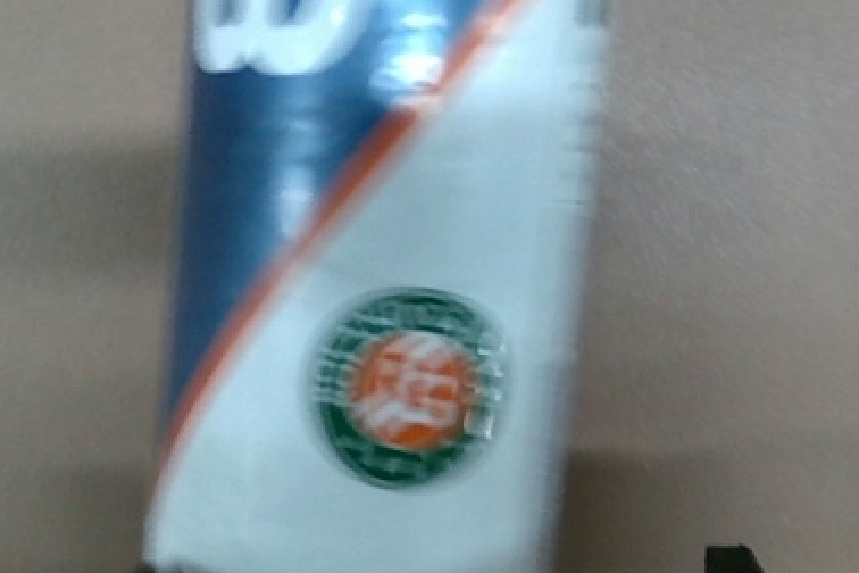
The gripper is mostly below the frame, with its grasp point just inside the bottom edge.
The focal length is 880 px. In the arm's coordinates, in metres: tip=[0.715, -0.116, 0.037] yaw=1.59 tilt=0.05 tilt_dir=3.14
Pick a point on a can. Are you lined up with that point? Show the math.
Can: pixel (382, 312)
Where the gripper would land: (447, 564)
Error right in the image ≈ -0.006 m
Error up in the image ≈ 0.053 m
Image right, in the arm's axes = (cos(yaw), sin(yaw)) = (cos(1.59), sin(1.59)) = (-0.019, 1.000)
Image up, in the arm's axes = (-sin(yaw), cos(yaw)) = (-1.000, -0.019)
Move = error right × image right + error up × image up = -0.006 × (-0.019, 1.000) + 0.053 × (-1.000, -0.019) = (-0.053, -0.007) m
Goal = tip + move = (0.715, -0.116) + (-0.053, -0.007) = (0.662, -0.123) m
Length of the move = √((-0.053)² + (-0.007)²) = 0.053 m
Lined up (within 0.02 m)? 0.053 ≥ 0.02, so no
